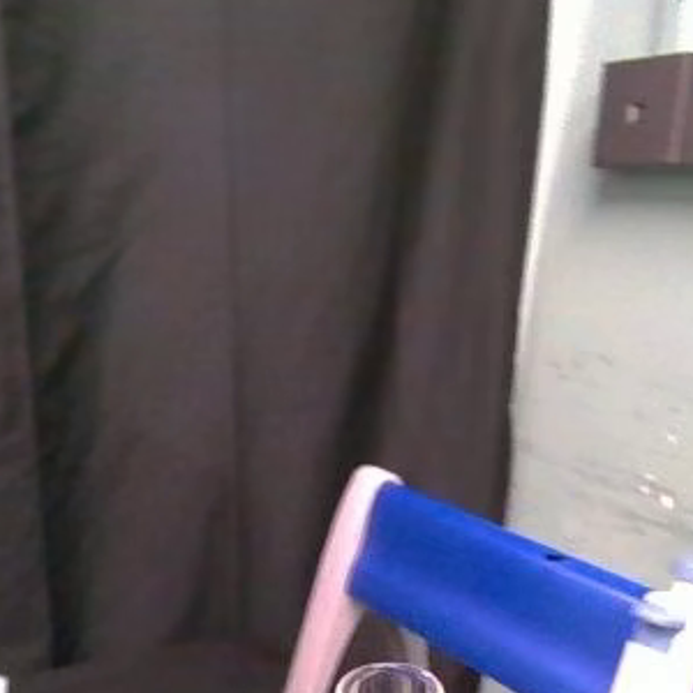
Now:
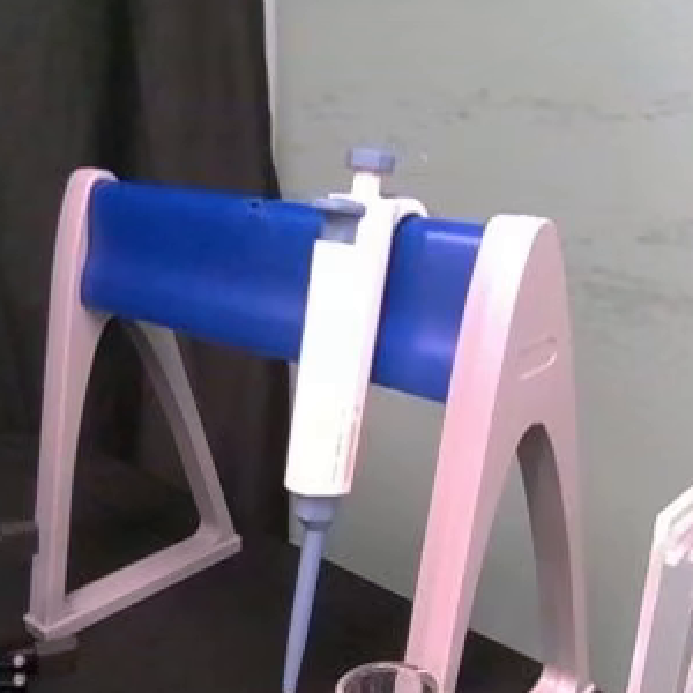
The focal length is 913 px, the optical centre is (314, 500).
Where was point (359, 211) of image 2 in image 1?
[680, 626]
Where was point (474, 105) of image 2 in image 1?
out of view
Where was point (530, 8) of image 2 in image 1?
out of view
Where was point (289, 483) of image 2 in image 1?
out of view
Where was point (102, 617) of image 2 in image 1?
out of view
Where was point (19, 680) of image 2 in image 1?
out of view
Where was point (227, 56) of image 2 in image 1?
[483, 314]
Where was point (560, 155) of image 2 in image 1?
out of view
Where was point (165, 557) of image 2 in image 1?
out of view
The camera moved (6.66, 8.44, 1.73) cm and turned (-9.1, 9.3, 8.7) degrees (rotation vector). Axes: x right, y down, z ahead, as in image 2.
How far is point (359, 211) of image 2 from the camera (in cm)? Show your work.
Match in image 1: (680, 626)
Lens distortion: small
With the camera's turn undone = (680, 626) rotated by (9.1, -9.3, -8.7) degrees = (519, 435)
Shift in y = 435 - 211 = 224 px
Pixels from centre = 435 - 500 = -65 px
Depth = (focal length * move down - pixels from centre * move ahead) / shift = (913 * 8.44 - (-65) * 1.73) / 224 = (7705.72 - (-112.45)) / 224 = 7818.17 / 224 = 34.9 cm
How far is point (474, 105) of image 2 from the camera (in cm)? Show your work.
Match in image 1: out of view, so can't triangulate
Depth: about 77.8 cm
